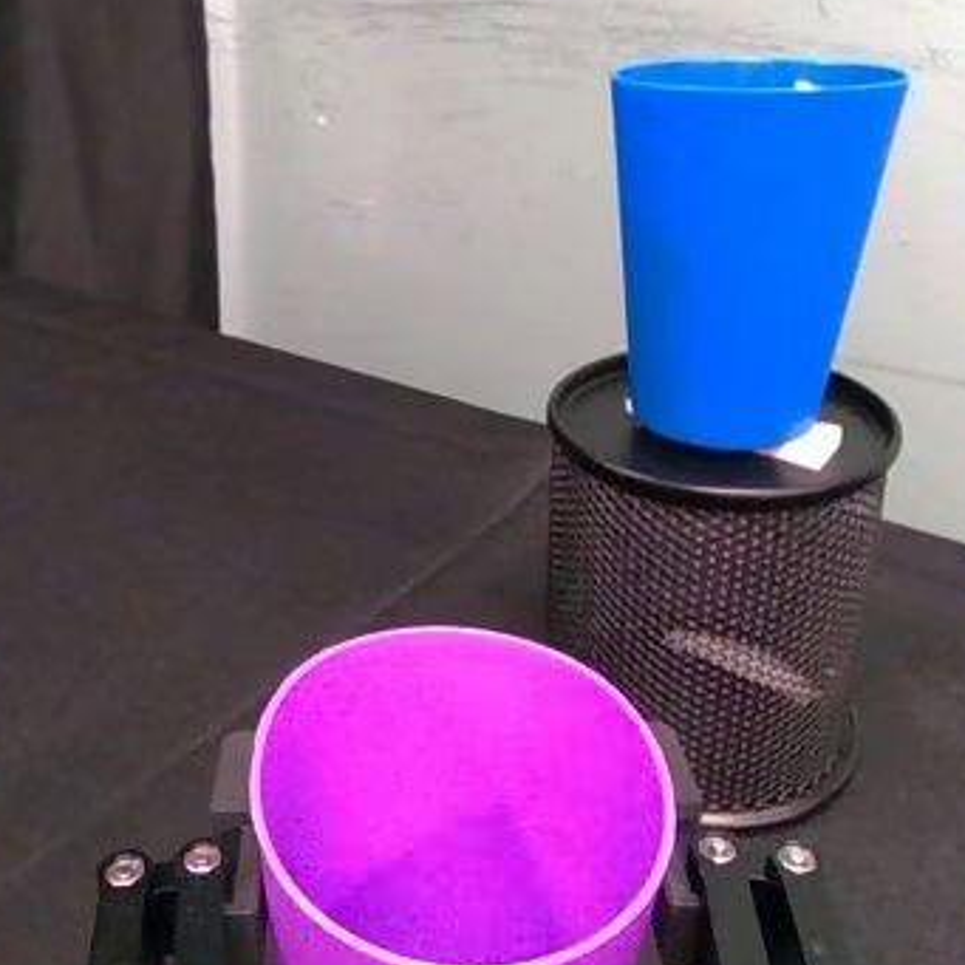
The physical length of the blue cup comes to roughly 3.8 inches.
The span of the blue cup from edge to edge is 2.0 inches.
